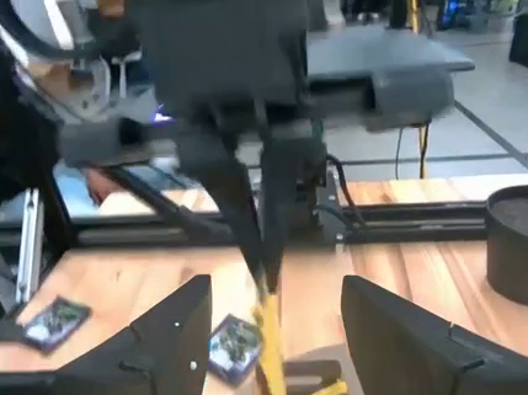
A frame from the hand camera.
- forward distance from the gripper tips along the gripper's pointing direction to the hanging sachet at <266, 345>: 0.052 m
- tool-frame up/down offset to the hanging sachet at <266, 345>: down: 0.058 m
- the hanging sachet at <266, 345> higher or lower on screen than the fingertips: lower
